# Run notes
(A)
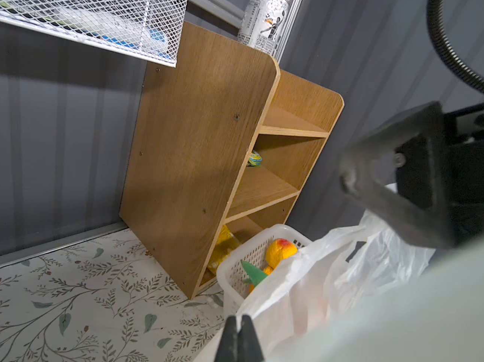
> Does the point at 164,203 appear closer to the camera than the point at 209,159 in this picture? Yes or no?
No
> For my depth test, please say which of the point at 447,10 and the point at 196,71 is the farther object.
point at 447,10
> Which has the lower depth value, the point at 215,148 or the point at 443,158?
point at 443,158
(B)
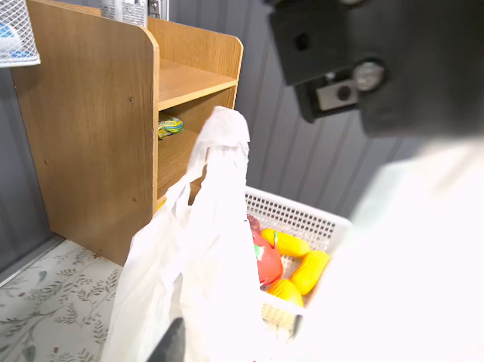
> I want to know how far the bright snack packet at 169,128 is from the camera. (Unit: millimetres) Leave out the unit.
608
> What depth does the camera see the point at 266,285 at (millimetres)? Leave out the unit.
473
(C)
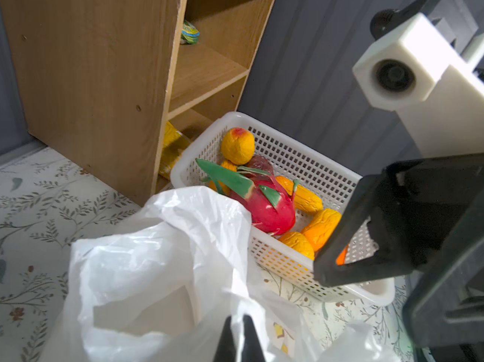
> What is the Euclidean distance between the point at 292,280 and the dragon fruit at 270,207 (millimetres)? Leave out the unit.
117
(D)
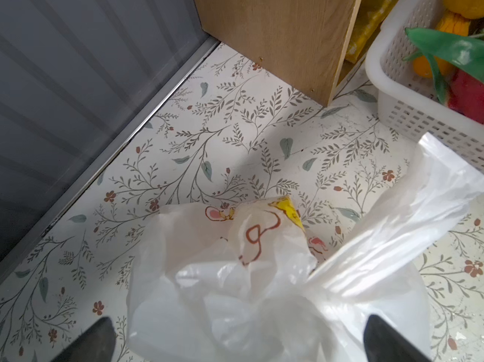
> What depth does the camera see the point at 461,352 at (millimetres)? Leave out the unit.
259
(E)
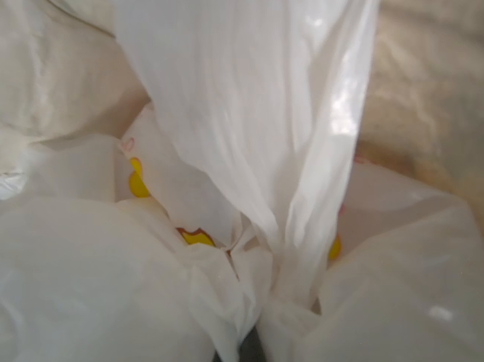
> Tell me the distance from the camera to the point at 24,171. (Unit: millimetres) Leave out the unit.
126
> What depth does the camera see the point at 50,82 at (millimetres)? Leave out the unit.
106
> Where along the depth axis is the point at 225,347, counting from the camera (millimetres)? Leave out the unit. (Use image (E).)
75
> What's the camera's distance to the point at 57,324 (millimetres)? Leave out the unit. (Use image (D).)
335
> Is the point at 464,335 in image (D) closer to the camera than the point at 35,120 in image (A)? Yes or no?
Yes
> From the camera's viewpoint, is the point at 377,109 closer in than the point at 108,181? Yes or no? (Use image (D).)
Yes
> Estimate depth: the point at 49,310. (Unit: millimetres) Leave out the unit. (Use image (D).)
342
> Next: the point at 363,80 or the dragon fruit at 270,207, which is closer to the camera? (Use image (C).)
point at 363,80
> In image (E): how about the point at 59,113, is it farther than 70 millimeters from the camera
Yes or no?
Yes
